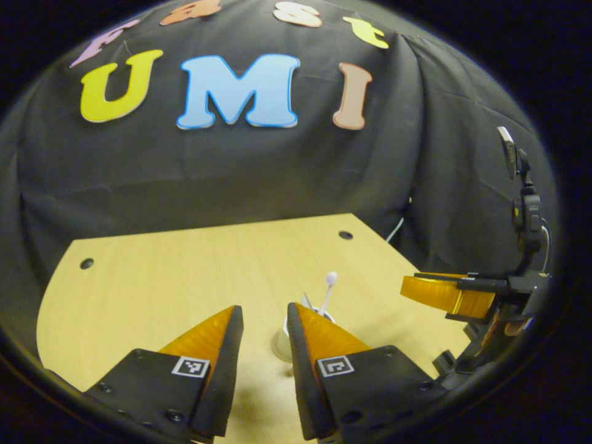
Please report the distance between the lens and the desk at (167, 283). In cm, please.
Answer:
Depth: 36.6cm.
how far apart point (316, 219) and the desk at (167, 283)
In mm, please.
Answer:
Just about 586mm.
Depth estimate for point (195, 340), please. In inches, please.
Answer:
Maybe 2.9in.
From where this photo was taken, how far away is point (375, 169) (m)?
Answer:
Looks like 0.726m.
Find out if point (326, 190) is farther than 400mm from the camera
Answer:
Yes
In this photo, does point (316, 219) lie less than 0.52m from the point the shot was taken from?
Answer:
No
